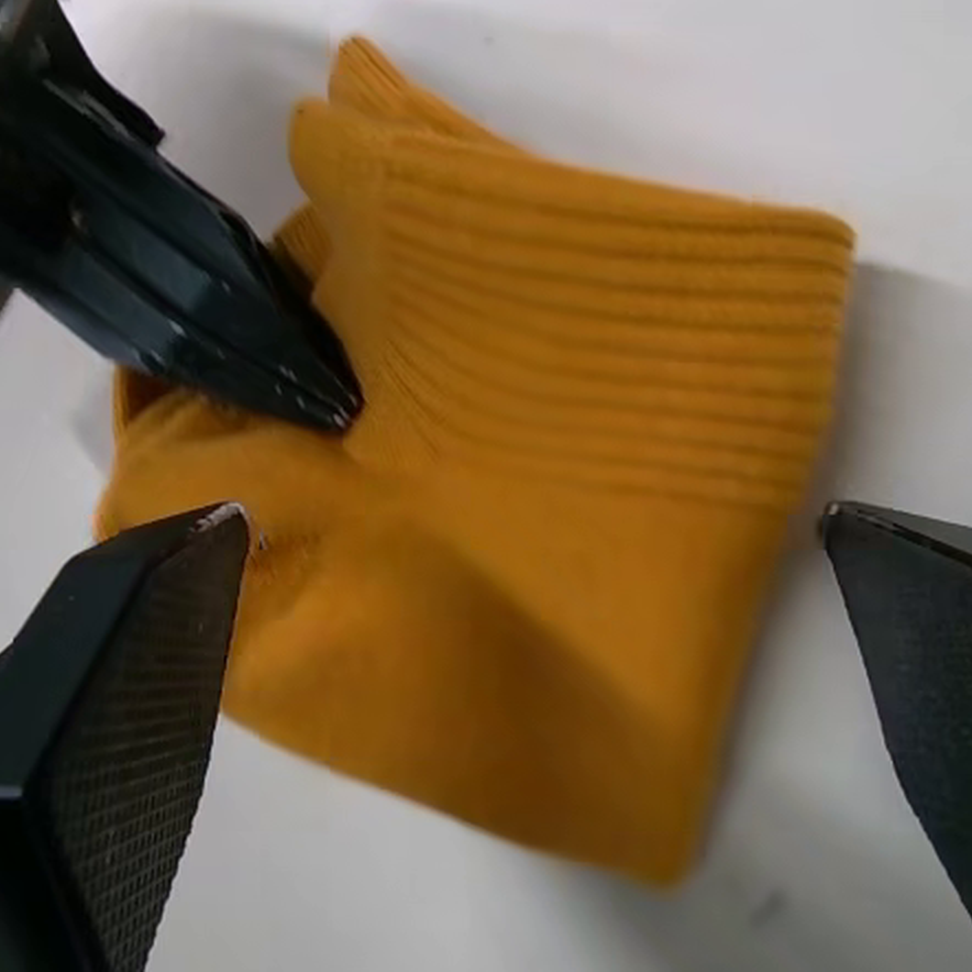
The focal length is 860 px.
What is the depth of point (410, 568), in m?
0.120
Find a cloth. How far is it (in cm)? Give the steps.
Location: (506, 581)
Edges: (346, 772), (574, 169)
Apparent size = sqrt((574 - 346)**2 + (772 - 169)**2) = 645 px
True size ~ 8.0 cm
Distance from the camera = focal length * true size / apparent size = 860 * 8.0 / 645 = 10.7 cm
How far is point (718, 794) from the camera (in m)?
0.100
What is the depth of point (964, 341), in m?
0.100
